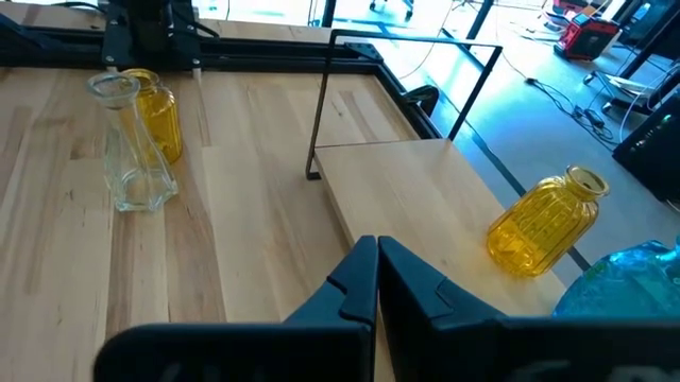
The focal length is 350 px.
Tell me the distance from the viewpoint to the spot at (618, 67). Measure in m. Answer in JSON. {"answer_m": 3.533}
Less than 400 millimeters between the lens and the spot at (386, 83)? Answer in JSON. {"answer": false}
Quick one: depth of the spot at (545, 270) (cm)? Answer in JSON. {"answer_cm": 33.4}
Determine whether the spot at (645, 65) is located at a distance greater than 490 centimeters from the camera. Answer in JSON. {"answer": false}
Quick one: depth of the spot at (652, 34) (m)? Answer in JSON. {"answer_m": 3.132}
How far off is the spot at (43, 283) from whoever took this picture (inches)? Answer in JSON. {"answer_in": 11.0}
